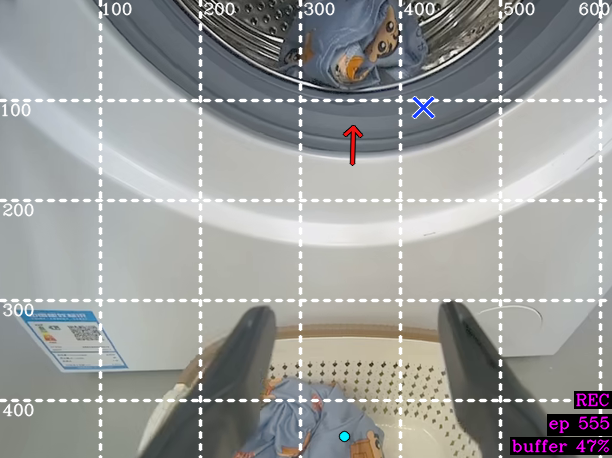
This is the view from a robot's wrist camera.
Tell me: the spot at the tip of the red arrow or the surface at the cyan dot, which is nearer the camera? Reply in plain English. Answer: For the spot at the tip of the red arrow versus the surface at the cyan dot, closer to the camera is the spot at the tip of the red arrow.
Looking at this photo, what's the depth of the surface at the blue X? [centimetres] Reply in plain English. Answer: By my estimate, the surface at the blue X is 27.0cm from the camera.
